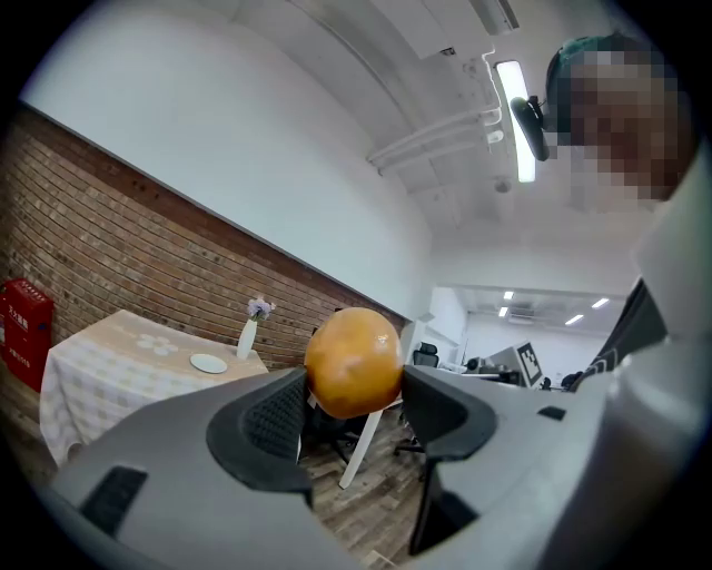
- Which would the camera see as farther away: pixel (446, 204) or the food? Return JSON.
- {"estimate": "pixel (446, 204)"}
- Is distance camera to pixel (398, 369) smaller than 0.2 metres? Return JSON.
- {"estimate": true}
- In this picture, how far from the camera is pixel (275, 369), in m? Return JSON.
- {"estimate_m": 1.19}
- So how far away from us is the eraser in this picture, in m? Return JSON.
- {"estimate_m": null}
